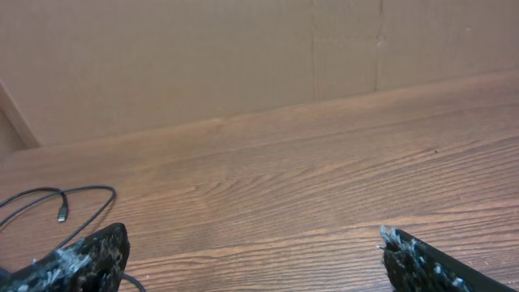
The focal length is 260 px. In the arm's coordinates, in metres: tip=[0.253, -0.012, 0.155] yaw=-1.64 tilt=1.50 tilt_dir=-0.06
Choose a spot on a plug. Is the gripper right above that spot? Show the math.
Plug: at (62, 212)
Spot straight below the gripper: below the image
Error right in the image ≈ -0.326 m
Error up in the image ≈ 0.222 m
Image right, in the arm's axes = (cos(yaw), sin(yaw)) = (cos(-1.64), sin(-1.64)) = (-0.069, -0.998)
Image up, in the arm's axes = (-sin(yaw), cos(yaw)) = (0.998, -0.069)
Move = error right * image right + error up * image up = -0.326 * (-0.069, -0.998) + 0.222 * (0.998, -0.069) = (0.244, 0.310) m
Goal = tip + move = (0.253, -0.012) + (0.244, 0.310) = (0.497, 0.298) m
Distance to move = sqrt(0.244^2 + 0.310^2) = 0.395 m
Lined up (within 0.02 m)? 0.395 >= 0.02, so no
